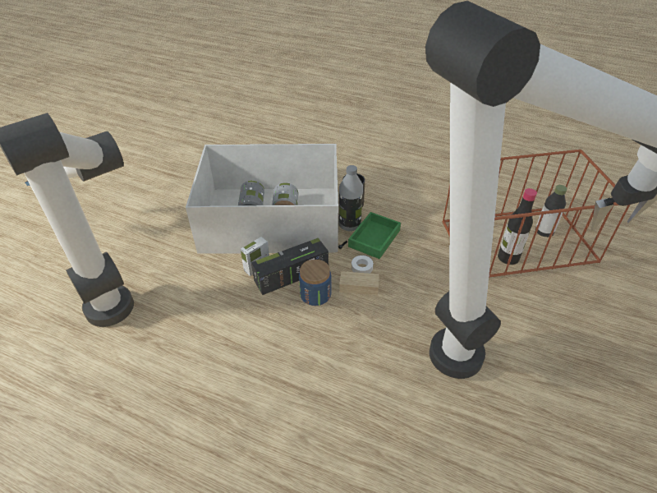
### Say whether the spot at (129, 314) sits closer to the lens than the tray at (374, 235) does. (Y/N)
Y.

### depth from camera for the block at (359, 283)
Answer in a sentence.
In this image, the depth of the block at (359, 283) is roughly 1.32 meters.

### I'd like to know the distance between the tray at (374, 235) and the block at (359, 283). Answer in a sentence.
A string stretched from the tray at (374, 235) to the block at (359, 283) would measure 0.22 meters.

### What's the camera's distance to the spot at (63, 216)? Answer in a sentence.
The image puts the spot at (63, 216) at a depth of 1.05 meters.

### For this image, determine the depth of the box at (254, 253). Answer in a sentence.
Seen from the camera, the box at (254, 253) lies at a depth of 1.34 meters.

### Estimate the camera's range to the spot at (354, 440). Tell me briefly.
The scene depth at the spot at (354, 440) is 1.05 meters.

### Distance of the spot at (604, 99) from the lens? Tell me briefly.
The depth of the spot at (604, 99) is 0.72 meters.

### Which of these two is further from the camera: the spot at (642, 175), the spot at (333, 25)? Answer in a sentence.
Of the spot at (642, 175) and the spot at (333, 25), the one with the larger depth is the spot at (333, 25).

